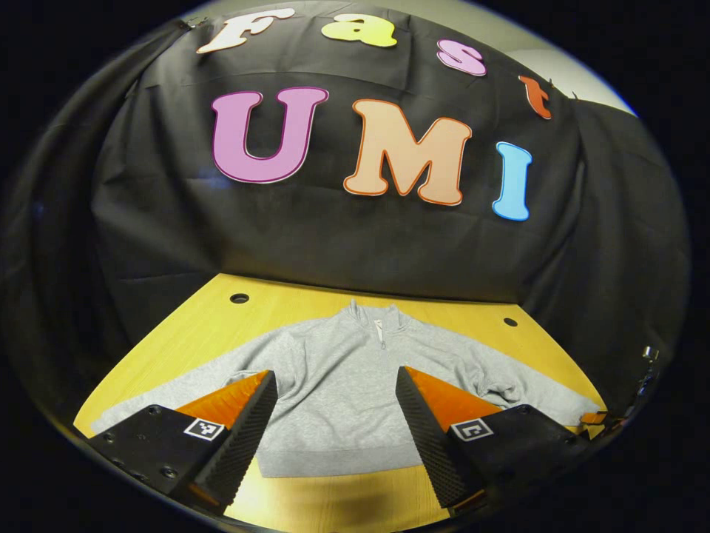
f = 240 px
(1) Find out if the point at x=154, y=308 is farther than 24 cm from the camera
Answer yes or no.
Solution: Yes.
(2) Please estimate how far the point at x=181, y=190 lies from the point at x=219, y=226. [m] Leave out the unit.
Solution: 0.178
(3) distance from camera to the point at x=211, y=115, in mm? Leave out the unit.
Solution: 422
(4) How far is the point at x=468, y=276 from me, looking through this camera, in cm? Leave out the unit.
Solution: 67.3
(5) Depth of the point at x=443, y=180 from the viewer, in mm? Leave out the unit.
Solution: 553
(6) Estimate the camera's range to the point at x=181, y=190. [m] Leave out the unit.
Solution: 0.512
